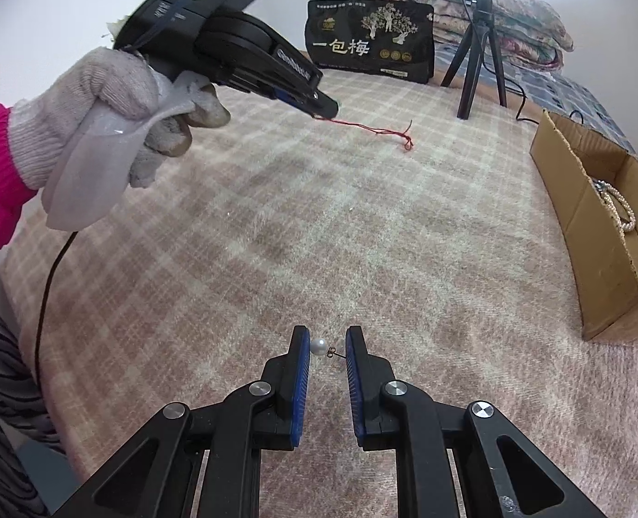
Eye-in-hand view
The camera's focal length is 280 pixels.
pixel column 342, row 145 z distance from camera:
26.7cm
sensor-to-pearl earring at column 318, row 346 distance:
14.6cm
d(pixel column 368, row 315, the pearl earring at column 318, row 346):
3.5cm
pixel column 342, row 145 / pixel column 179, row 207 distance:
16.8cm
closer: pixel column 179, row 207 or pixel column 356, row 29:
pixel column 179, row 207
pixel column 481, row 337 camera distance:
14.2cm
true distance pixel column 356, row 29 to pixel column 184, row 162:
37.5cm
